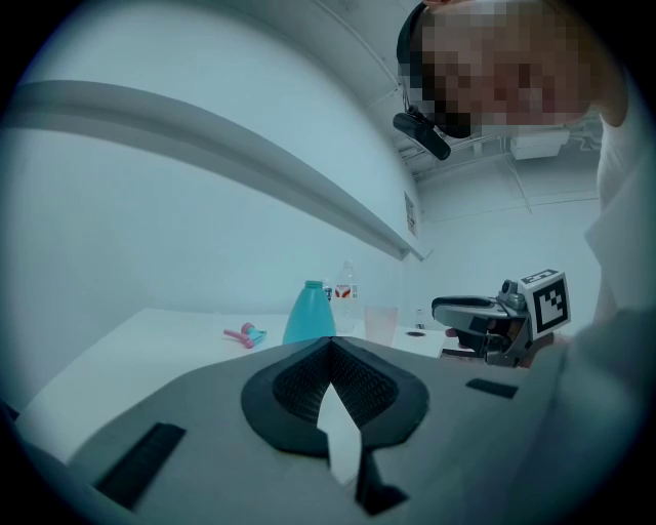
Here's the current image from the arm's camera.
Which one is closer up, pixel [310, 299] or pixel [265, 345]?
Pixel [310, 299].
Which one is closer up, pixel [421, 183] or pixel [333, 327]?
Pixel [333, 327].
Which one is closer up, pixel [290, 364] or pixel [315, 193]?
Pixel [290, 364].
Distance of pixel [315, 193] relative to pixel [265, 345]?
About 89.6 centimeters.
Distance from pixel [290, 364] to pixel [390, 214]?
About 153.5 centimeters.
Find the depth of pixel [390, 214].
About 138.5 centimeters.
